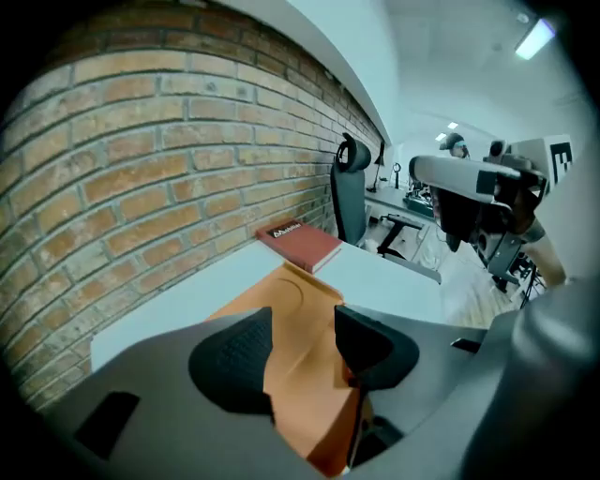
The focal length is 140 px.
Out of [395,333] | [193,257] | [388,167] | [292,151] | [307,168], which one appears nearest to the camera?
[395,333]

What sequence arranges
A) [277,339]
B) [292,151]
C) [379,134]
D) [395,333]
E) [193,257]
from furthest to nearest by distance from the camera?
[379,134] > [292,151] > [193,257] > [277,339] > [395,333]

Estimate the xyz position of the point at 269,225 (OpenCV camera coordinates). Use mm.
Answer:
(-113, -49, 498)

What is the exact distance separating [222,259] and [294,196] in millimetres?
367

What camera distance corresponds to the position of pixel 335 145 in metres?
0.69

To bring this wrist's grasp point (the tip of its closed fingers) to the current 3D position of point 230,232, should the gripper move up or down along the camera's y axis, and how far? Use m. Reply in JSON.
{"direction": "up", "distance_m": 0.074}

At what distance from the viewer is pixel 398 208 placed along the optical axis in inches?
39.58

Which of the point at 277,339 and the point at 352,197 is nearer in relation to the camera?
the point at 277,339

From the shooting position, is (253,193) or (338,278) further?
(253,193)

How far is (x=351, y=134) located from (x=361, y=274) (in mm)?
918

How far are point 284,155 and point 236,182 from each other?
203 millimetres

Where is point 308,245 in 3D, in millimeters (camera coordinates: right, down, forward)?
(23, 18, 415)

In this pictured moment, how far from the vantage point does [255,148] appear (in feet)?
1.15

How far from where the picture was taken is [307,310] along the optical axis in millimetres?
208

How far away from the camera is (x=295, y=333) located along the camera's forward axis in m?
0.18

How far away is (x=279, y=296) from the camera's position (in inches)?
8.85

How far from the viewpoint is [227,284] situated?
321 mm

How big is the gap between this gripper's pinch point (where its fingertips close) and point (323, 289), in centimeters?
13.6

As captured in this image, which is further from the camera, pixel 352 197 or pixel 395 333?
pixel 352 197

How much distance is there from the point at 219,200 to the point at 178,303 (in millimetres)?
274

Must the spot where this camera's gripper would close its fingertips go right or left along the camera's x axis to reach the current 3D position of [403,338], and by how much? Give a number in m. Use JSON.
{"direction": "right", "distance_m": 0.035}

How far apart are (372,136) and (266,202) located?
1465 millimetres

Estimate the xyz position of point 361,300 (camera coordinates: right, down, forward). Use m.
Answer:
(0.141, 0.144, 0.303)

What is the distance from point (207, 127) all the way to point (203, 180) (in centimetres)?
12.4

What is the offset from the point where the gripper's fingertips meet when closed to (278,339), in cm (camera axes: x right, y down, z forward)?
(-3.9, 8.6, 6.0)

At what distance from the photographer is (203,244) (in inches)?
13.10

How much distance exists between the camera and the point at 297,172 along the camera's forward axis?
536mm
